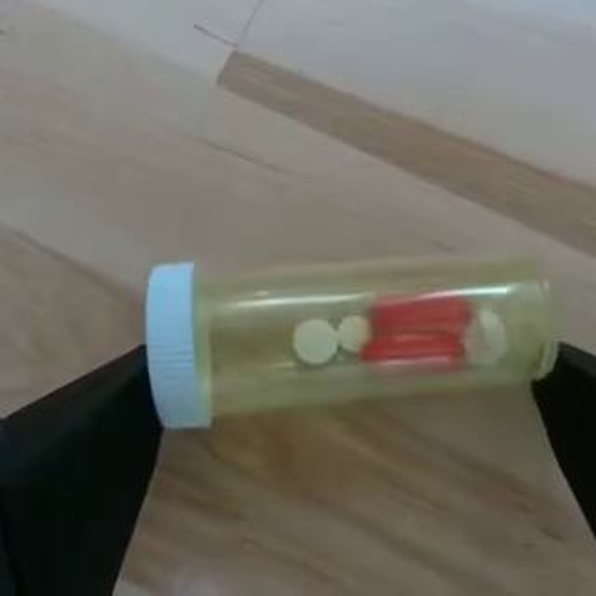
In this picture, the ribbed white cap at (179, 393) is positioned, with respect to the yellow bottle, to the left.
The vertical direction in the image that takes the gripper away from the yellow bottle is down.
